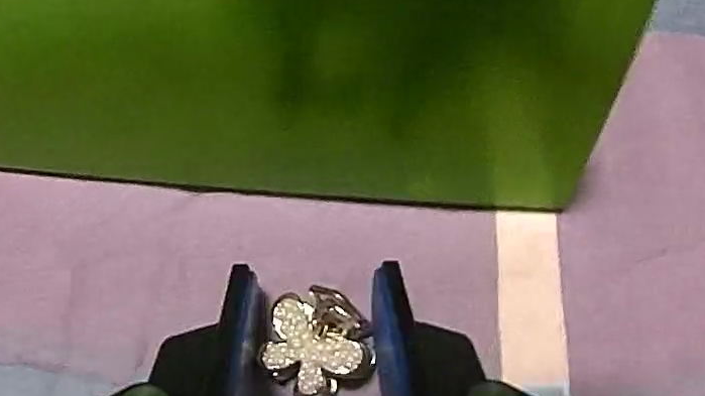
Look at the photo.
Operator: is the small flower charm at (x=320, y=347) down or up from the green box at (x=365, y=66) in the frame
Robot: Down
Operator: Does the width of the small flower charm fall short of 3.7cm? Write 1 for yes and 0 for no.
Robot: 1
